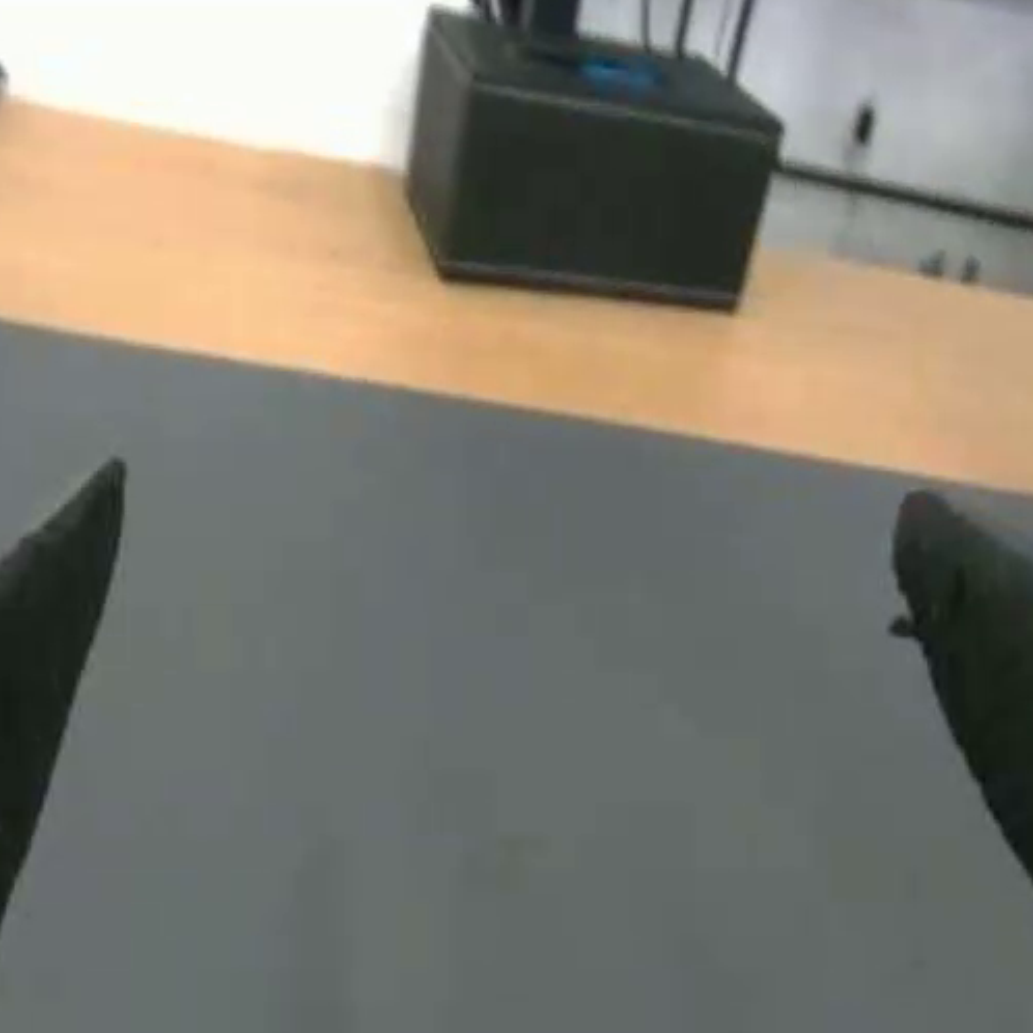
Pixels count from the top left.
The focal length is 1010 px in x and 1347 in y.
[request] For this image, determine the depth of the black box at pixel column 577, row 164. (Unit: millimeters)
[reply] 585 millimeters
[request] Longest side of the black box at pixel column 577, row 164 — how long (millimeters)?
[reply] 218 millimeters
